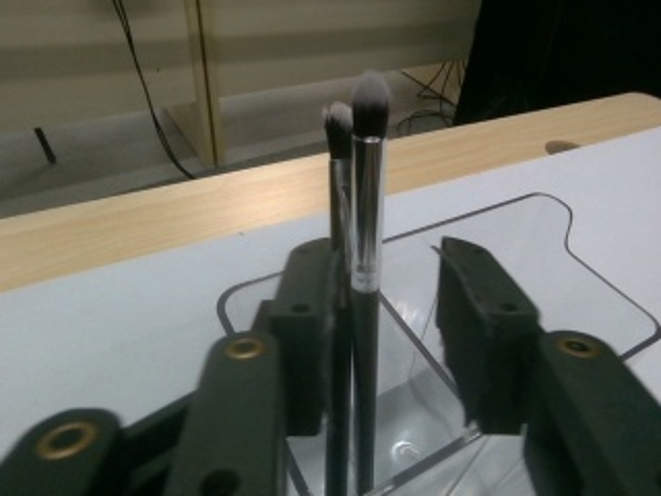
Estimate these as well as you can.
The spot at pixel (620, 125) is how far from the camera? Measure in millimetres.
Its depth is about 504 millimetres.
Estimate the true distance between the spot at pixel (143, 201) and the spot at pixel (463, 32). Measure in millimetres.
Close to 1678 millimetres.
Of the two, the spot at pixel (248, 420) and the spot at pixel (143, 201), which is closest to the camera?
The spot at pixel (248, 420).
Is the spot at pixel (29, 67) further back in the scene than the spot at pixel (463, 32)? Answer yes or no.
no
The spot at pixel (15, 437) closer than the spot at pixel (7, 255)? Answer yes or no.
yes
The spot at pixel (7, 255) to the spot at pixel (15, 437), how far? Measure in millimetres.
150 millimetres or so.
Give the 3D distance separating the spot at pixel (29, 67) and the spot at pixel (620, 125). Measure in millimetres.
About 1215 millimetres, straight-line.
